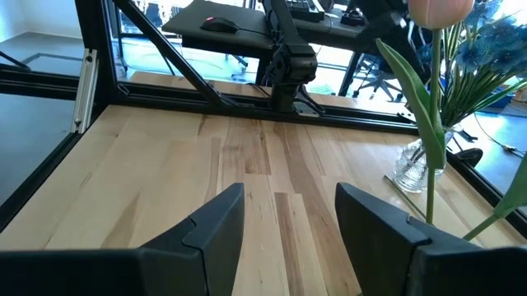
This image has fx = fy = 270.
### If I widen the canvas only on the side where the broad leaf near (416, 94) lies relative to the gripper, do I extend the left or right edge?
right

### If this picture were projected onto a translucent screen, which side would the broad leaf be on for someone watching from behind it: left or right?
left

